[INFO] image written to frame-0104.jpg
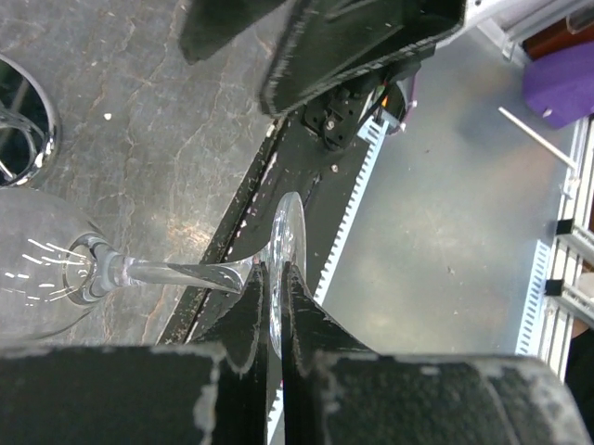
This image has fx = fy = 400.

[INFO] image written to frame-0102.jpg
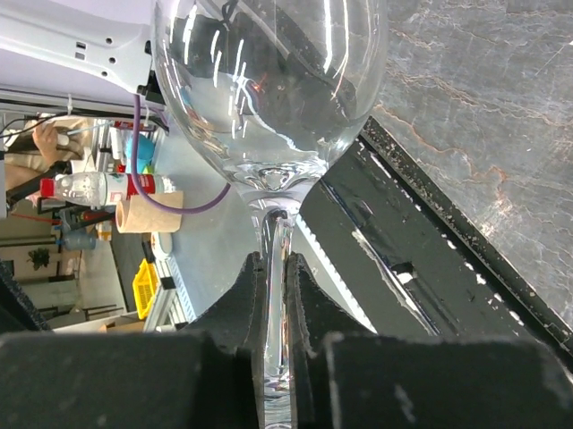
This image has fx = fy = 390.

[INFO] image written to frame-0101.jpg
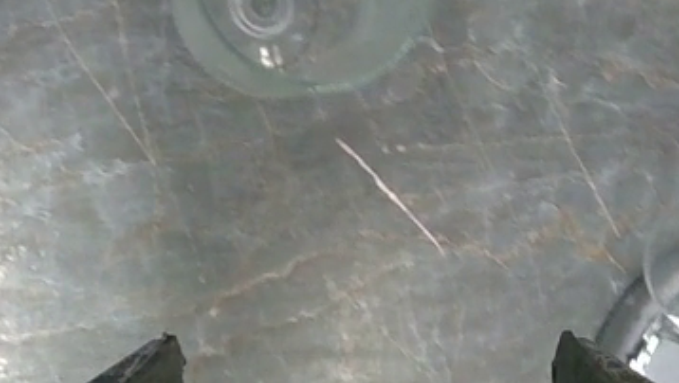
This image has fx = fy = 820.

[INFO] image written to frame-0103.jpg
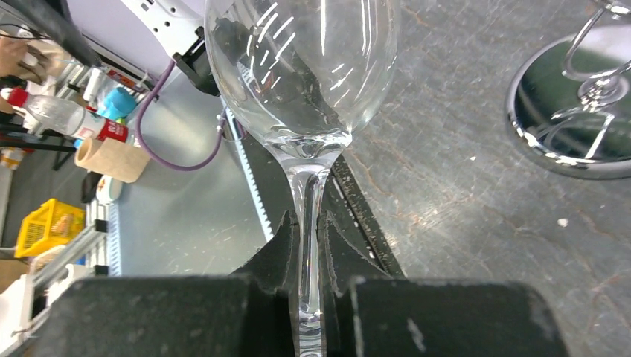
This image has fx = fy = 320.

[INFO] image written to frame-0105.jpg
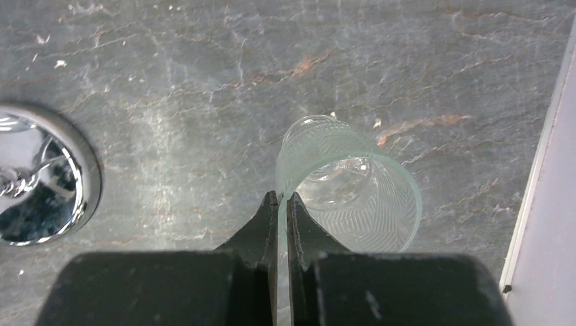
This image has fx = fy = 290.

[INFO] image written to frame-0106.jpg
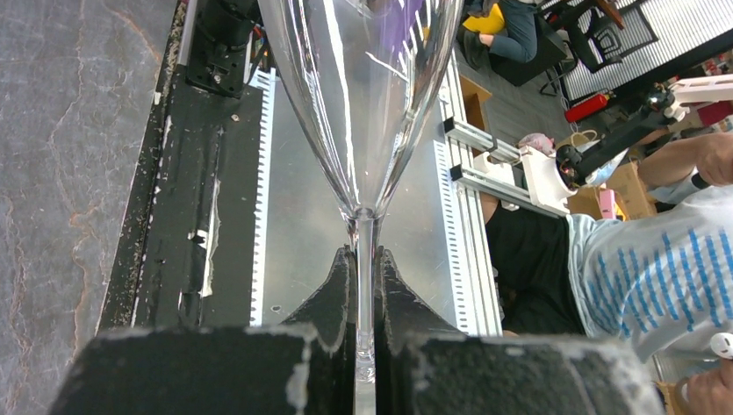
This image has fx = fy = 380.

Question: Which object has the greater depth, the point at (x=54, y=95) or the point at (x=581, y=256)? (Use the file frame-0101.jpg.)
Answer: point at (x=581, y=256)

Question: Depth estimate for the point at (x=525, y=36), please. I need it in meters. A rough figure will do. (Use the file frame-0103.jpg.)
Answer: 0.35

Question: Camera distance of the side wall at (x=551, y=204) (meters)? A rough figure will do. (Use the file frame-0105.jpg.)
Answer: 0.33

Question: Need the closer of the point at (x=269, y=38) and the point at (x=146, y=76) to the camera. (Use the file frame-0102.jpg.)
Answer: point at (x=269, y=38)

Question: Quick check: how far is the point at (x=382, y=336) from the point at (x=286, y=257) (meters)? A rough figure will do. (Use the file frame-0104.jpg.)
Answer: 0.39

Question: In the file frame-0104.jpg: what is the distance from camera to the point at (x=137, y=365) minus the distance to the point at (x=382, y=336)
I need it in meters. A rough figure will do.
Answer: -0.47

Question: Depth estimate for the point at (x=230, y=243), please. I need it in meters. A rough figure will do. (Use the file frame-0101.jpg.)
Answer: 0.34

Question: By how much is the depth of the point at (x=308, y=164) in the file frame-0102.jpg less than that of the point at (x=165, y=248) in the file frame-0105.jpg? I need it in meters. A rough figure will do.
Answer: 0.20

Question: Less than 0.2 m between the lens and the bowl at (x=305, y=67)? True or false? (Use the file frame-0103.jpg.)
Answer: true

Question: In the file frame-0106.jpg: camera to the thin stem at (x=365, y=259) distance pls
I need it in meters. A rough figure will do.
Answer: 0.12

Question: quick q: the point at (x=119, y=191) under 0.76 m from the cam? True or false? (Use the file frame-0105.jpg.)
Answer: true

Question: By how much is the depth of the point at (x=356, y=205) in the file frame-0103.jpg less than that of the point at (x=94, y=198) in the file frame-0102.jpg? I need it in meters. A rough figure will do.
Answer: 0.31

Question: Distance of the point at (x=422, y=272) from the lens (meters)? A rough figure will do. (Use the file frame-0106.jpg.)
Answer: 0.62

